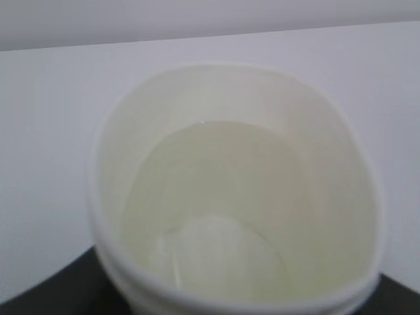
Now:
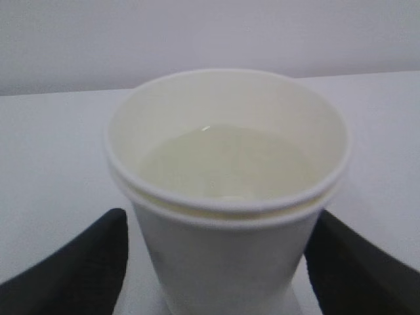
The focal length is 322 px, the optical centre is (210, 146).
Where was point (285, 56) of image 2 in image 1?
[225, 15]
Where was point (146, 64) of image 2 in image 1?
[89, 24]
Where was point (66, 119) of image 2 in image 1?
[9, 76]
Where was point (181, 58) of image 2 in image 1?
[124, 17]
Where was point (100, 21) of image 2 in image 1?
out of view
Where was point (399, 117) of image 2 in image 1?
[317, 67]
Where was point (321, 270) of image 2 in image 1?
on the gripper
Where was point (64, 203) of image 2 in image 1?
[4, 145]
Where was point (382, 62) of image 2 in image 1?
[315, 21]
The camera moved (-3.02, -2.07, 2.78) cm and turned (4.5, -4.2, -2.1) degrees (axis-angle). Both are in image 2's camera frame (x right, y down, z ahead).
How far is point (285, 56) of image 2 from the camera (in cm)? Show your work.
Same point in image 1: (225, 15)
Lens distortion: small
Without the rotation = (225, 15) rotated by (-4.5, 4.2, 2.1) degrees = (252, 44)
Parallax in x = 252 − 285 = -33 px
Pixels from centre = 252 − 210 = 42 px
Depth = (focal length × move right − pixels from centre × move ahead) ÷ parallax = (322 × (-3.02) − 42 × 2.78) ÷ (-33) = (-972.44 − 116.76) ÷ (-33) = -1089.2 ÷ (-33) = 33.0 cm
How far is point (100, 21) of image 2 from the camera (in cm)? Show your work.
Same point in image 1: out of view, so can't triangulate
Depth by eye ≈ 29.7 cm
